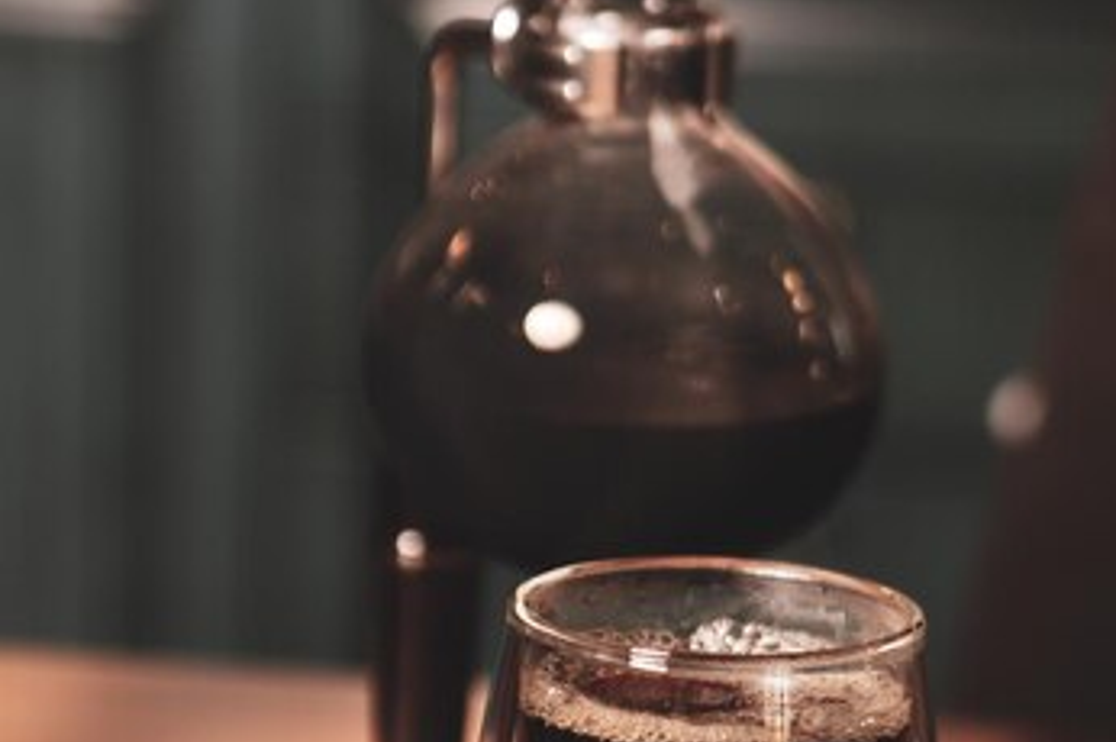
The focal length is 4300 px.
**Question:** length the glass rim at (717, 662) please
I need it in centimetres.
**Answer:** Tip to tip, the glass rim at (717, 662) measures about 7.2 centimetres.

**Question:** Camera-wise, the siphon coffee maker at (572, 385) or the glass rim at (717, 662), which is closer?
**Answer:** Looking at the siphon coffee maker at (572, 385) and the glass rim at (717, 662), the camera sits closer to the glass rim.

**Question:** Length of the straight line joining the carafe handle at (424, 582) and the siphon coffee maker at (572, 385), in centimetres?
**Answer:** A straight line from the carafe handle at (424, 582) to the siphon coffee maker at (572, 385) would be 6.4 centimetres long.

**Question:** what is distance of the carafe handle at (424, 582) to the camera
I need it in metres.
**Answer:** The carafe handle at (424, 582) is at a depth of 0.914 metres.

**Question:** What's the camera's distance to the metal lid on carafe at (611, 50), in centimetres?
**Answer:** The metal lid on carafe at (611, 50) appears at a camera distance of 88.1 centimetres.

